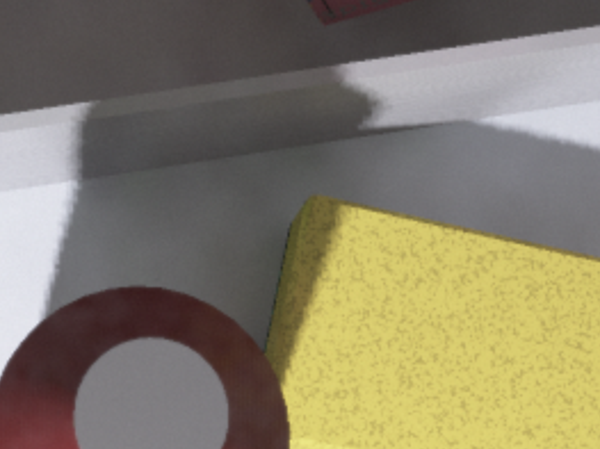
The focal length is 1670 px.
1. Pick the farther one: the bottle near [138, 438] or the sponge near [471, 358].
the sponge
2. Pick the farther one: the spot at pixel [174, 338] or the spot at pixel [482, 281].
the spot at pixel [482, 281]
3. Pick the farther one: the spot at pixel [411, 80] or the spot at pixel [83, 390].
the spot at pixel [411, 80]
4. Please tell me the depth of the spot at pixel [174, 265] as seen from the camera. Roughly is fine.
0.53 metres
5. What's the distance to the spot at pixel [555, 60] from the camera position? Roughly is fine.
0.49 metres
